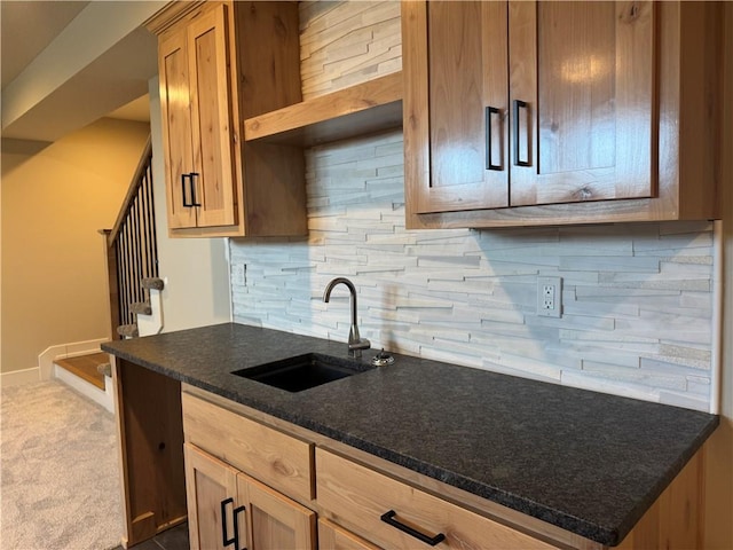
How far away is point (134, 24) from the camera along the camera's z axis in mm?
2477

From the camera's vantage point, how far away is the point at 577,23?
1.04 metres

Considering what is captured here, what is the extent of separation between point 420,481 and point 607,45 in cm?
94

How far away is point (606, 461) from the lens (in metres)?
0.98

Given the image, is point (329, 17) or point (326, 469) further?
point (329, 17)

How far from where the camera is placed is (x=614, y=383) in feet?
4.41

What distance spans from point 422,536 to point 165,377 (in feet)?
5.70

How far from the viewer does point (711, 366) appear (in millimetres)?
1184

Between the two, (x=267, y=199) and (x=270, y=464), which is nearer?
(x=270, y=464)

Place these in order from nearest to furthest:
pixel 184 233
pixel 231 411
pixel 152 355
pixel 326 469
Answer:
1. pixel 326 469
2. pixel 231 411
3. pixel 152 355
4. pixel 184 233

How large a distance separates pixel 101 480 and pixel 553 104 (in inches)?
120

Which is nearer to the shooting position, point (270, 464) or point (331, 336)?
point (270, 464)

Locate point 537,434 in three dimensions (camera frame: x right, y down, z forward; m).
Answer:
(0.37, 0.35, 1.12)

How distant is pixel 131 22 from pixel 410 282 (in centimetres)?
194

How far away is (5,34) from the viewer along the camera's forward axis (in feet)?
11.1

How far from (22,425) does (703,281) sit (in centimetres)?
442

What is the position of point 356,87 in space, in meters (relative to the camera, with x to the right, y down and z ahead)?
(-0.03, -0.57, 1.56)

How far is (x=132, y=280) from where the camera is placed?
4176 mm

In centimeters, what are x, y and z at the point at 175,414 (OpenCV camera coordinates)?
(-91, 66, 244)

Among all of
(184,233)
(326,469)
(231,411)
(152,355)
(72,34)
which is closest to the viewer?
(326,469)

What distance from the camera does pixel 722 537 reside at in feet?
3.96

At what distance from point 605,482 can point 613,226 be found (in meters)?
0.68

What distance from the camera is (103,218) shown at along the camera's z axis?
5500 millimetres
